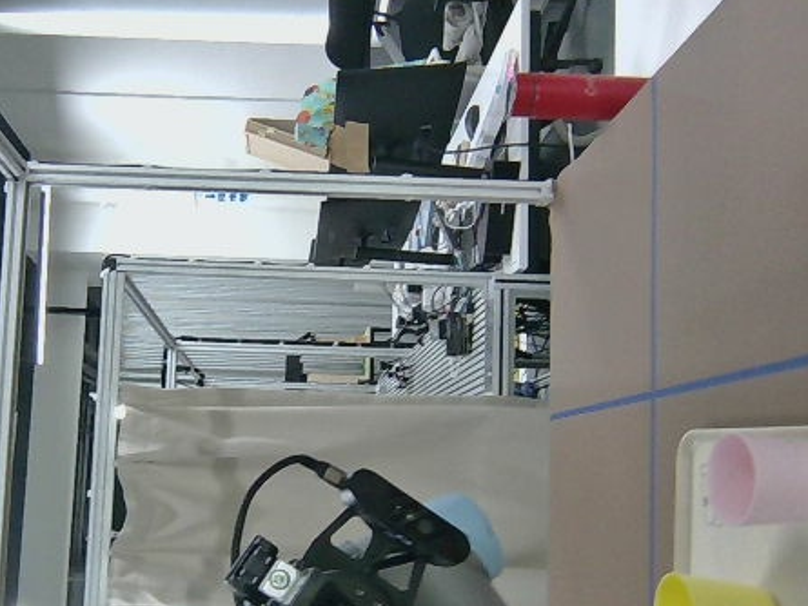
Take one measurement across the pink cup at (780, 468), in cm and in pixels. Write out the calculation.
Physical span ≈ 6.5 cm
Edges: (780, 438), (780, 521)
Span in the image = 521 − 438 = 83 px
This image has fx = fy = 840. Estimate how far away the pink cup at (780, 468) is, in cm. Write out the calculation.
Distance = focal length × physical span ÷ span in the image = 840 × 6.5 ÷ 83 = 65.8 cm
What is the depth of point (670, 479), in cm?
96.3
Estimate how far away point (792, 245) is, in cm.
74.5
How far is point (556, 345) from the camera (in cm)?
139.6
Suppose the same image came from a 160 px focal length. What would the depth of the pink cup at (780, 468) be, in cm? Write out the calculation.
Distance = focal length × physical span ÷ span in the image = 160 × 6.5 ÷ 83 = 12.5 cm
